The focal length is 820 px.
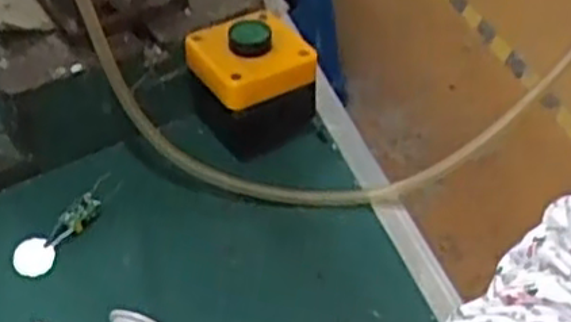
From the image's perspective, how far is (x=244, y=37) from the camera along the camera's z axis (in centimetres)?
55.0

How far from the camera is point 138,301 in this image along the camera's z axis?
0.47 metres

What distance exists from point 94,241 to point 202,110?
13.2 cm

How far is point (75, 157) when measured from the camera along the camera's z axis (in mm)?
573

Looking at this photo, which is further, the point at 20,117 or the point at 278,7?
the point at 278,7

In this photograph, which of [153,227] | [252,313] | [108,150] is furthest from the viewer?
[108,150]

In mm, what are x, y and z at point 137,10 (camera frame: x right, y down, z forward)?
(-103, -104, 568)

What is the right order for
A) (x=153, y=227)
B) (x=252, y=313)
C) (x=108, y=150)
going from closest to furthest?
(x=252, y=313), (x=153, y=227), (x=108, y=150)

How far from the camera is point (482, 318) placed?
1.030ft

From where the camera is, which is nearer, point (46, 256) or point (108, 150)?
point (46, 256)

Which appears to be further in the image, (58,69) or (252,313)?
(58,69)

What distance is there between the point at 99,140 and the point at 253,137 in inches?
4.29

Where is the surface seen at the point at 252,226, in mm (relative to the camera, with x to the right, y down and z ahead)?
(-21, 42, 521)

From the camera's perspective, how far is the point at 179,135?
601 millimetres

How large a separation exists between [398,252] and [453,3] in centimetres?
199.7

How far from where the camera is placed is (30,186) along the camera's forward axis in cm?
54.8

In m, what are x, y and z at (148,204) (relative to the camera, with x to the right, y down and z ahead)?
(-0.091, 0.029, 0.535)

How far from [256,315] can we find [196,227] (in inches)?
3.19

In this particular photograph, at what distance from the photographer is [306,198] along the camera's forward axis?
1.746ft

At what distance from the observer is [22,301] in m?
0.48

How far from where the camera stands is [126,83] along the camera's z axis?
54.2 centimetres

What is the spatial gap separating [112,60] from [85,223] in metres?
0.11
